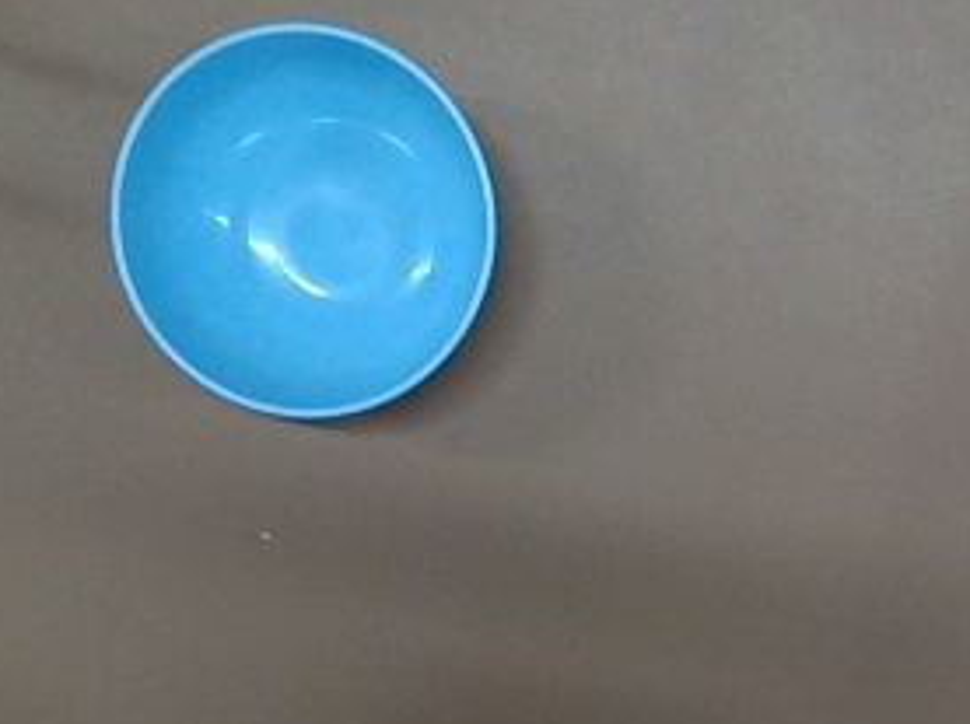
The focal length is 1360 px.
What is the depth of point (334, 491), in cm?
53.4
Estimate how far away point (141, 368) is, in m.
0.528
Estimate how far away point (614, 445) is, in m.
0.528
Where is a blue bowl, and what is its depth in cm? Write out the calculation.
Position in the image: (302, 222)
Edge pixels: (127, 132), (481, 309)
Size in the image = √((481 − 127)² + (309 − 132)²) = 396 px
Real size ≈ 13.5 cm
Distance from the camera = focal length × real size / size in the image = 1360 × 13.5 / 396 = 46.4 cm
